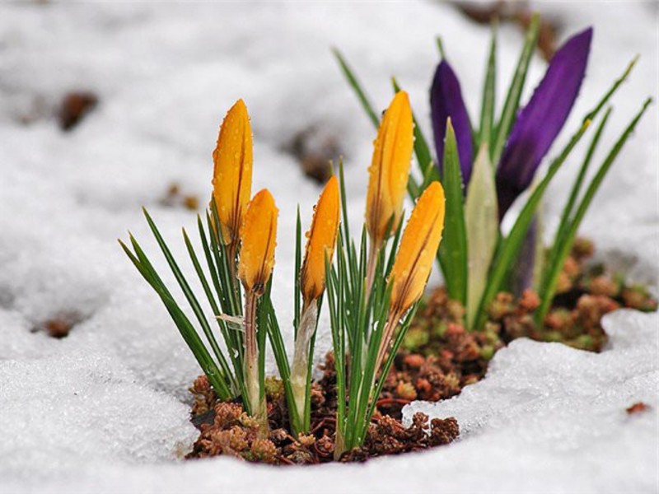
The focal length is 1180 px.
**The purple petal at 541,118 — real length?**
About 70 millimetres, I think.

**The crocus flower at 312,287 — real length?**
About 69 millimetres, I think.

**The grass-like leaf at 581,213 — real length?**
About 90 millimetres, I think.

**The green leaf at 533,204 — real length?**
About 108 millimetres, I think.

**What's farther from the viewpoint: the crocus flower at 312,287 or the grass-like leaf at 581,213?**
That would be the grass-like leaf.

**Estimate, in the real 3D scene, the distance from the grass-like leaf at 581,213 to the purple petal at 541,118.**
Best guess: 43 millimetres.

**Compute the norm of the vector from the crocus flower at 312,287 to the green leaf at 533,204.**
About 109 millimetres.

